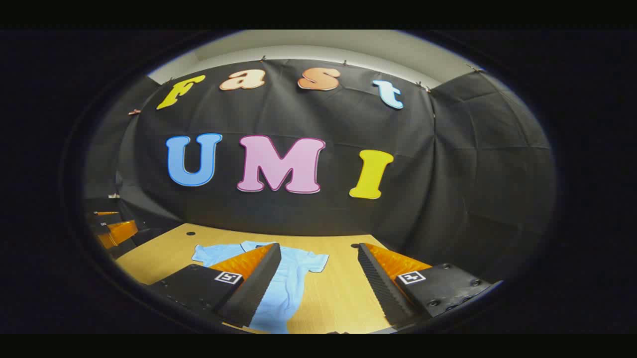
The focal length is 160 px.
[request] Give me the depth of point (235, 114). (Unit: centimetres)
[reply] 62.5 cm
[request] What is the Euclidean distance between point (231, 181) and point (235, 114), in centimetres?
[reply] 37.1 cm
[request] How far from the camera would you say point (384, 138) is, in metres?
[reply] 0.747 m
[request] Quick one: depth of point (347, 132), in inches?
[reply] 27.9 in
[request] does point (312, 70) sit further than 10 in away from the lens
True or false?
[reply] true
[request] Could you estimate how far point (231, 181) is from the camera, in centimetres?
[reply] 65.5 cm
